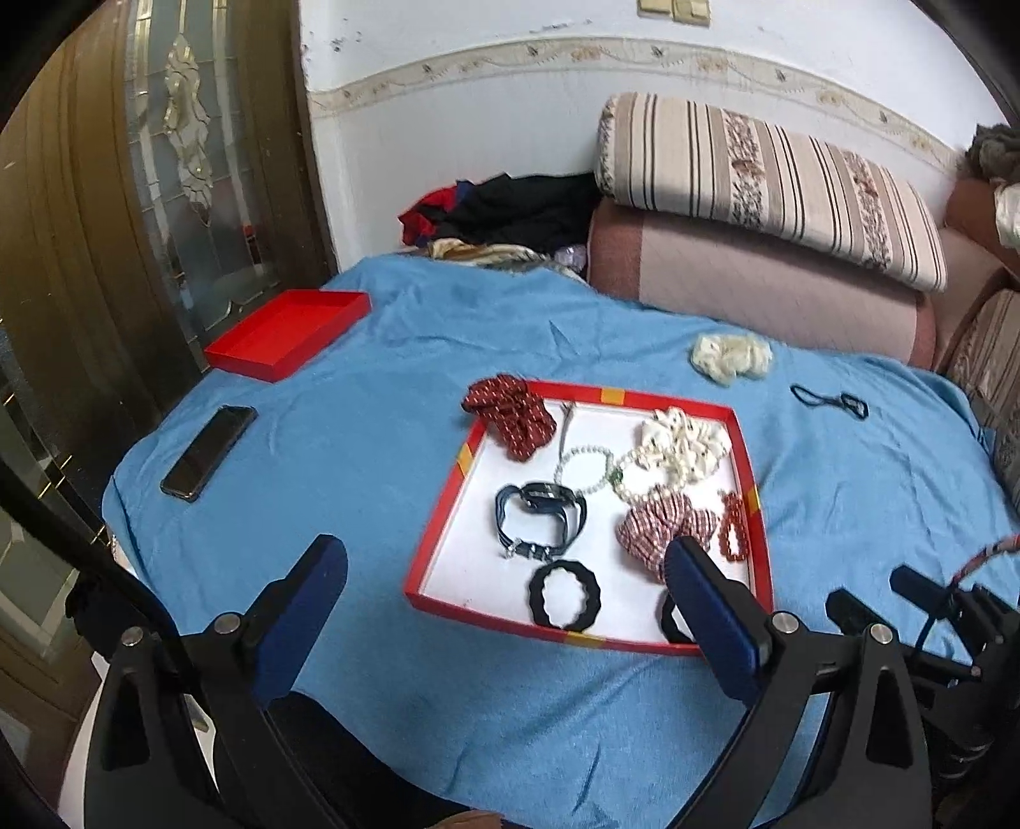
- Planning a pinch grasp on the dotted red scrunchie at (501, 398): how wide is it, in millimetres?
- 52 millimetres
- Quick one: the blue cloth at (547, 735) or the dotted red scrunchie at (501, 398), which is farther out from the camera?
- The dotted red scrunchie
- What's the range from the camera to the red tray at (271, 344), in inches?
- 23.1 inches
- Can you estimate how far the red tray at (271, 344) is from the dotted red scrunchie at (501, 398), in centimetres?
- 48.1 centimetres
